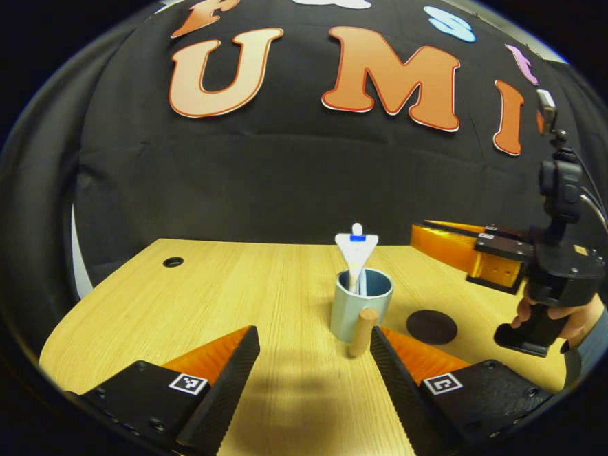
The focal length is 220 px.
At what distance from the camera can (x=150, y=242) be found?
61.1 centimetres

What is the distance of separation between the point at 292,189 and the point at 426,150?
1.293ft

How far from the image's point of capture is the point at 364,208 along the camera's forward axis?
23.48 inches

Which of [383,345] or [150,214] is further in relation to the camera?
[150,214]

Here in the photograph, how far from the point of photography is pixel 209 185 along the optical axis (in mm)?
545

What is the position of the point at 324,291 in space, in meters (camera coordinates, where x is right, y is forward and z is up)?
(0.040, 0.421, -0.143)

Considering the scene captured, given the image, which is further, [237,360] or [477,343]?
[477,343]

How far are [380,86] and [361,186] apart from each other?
0.314 metres

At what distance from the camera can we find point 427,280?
445 millimetres

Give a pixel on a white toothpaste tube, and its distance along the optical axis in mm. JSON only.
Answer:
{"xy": [355, 251], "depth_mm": 267}

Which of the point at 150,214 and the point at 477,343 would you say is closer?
the point at 477,343

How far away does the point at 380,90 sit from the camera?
42.2 cm

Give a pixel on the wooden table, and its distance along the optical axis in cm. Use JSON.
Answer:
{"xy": [233, 291], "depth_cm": 40.4}

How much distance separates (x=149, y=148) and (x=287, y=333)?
0.628 m

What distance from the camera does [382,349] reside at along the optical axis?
110 millimetres

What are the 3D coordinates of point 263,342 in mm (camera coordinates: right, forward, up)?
(-63, 281, -191)

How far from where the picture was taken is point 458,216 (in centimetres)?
60.3

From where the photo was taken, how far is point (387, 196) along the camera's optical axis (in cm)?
57.9

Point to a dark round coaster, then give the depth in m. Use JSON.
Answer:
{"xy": [431, 327], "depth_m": 0.296}

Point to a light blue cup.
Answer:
(357,308)

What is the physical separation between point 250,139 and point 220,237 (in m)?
0.330
